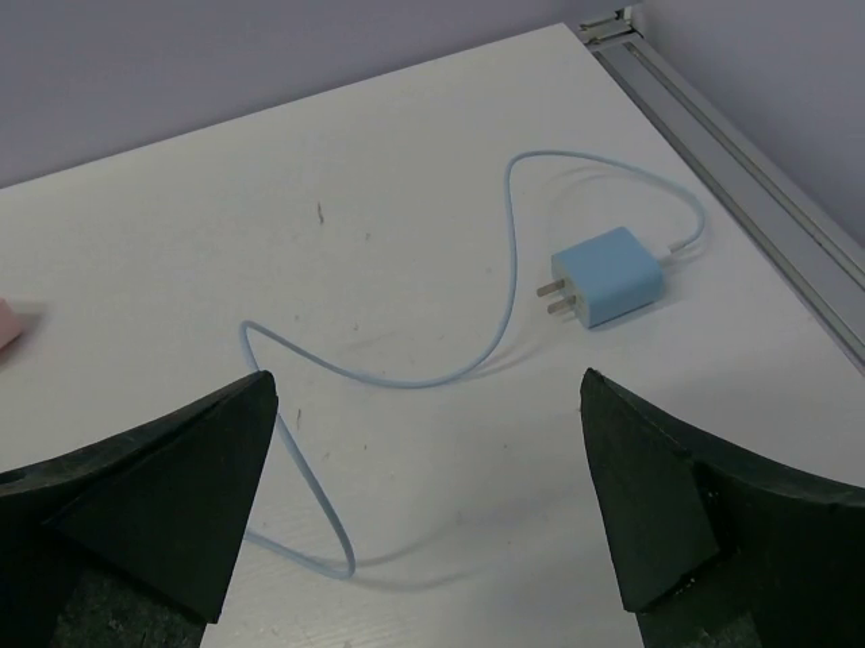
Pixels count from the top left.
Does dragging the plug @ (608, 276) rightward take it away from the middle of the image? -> yes
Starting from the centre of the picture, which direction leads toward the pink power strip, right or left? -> left
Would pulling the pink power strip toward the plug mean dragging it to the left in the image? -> no
